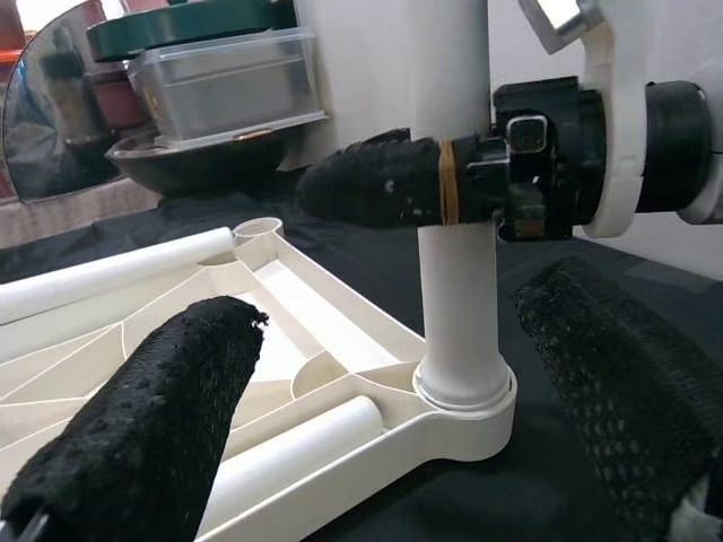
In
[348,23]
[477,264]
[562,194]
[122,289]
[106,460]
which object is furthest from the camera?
[348,23]

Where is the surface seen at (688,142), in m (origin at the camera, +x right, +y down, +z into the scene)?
(0.107, -0.043, 0.149)

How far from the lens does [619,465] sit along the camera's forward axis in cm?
7.0

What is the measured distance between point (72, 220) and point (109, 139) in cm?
18.8

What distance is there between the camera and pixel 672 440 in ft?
0.197

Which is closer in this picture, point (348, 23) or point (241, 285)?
point (241, 285)

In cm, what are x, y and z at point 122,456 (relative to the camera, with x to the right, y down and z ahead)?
(-3.0, 2.3, 5.6)

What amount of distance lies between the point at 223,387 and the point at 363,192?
9.6cm

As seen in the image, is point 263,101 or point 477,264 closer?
point 477,264

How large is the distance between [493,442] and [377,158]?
15.7 centimetres

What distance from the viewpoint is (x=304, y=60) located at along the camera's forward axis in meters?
0.737

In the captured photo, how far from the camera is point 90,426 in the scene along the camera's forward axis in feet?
0.190

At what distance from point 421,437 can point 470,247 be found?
0.102 m

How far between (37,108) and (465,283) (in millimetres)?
1010

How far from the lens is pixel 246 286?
1.475 feet

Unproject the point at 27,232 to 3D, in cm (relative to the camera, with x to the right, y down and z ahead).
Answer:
(-67.3, -8.1, 91.1)

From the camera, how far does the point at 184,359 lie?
0.070m

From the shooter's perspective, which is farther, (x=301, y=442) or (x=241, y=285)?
(x=241, y=285)

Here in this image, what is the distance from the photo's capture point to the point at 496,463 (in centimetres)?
23.1

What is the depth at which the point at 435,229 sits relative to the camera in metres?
0.195

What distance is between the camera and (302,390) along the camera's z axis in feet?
0.889

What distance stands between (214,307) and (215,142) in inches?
26.66

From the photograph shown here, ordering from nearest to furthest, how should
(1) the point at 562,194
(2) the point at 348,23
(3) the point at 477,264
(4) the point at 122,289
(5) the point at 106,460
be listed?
(5) the point at 106,460 → (1) the point at 562,194 → (3) the point at 477,264 → (4) the point at 122,289 → (2) the point at 348,23
